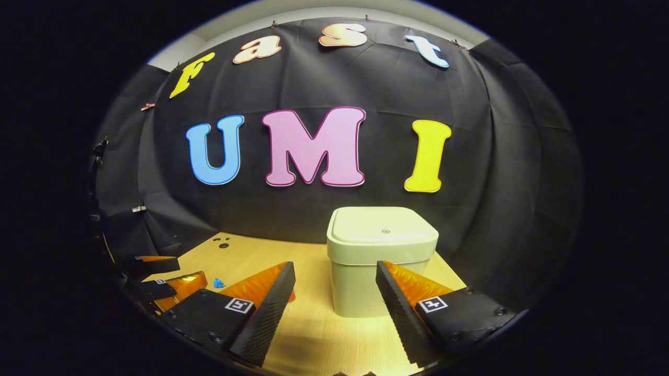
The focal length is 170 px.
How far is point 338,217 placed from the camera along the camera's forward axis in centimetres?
34.5

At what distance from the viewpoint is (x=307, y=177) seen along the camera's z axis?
0.565 meters

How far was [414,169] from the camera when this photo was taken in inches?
21.01

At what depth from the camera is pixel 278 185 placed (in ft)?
1.905

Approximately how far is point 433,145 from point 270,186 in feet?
1.988

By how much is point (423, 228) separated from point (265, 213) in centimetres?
59.3

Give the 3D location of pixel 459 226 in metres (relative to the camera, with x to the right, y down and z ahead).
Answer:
(0.570, 0.172, 0.596)

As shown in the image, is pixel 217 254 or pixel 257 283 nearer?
pixel 257 283

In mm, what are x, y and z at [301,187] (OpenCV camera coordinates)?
(-113, -25, 583)

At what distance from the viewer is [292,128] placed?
0.501 metres

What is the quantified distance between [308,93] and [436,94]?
45.5 centimetres

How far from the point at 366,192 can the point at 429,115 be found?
0.393 meters

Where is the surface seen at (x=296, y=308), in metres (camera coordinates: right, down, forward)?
(-0.103, 0.357, 0.347)

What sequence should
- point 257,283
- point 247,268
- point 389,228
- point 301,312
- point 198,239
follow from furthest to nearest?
point 198,239
point 247,268
point 301,312
point 389,228
point 257,283

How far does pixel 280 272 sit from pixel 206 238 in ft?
3.222

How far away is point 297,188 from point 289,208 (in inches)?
4.09

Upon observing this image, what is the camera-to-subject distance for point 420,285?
0.281 feet

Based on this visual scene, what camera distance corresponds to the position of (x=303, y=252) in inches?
26.10

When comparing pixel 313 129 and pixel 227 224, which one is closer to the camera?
pixel 313 129

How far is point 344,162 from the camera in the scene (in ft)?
1.767

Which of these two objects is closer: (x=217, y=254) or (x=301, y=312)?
(x=301, y=312)

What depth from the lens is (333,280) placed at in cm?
27.2

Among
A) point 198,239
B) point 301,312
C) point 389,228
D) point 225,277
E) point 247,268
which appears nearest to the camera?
point 389,228
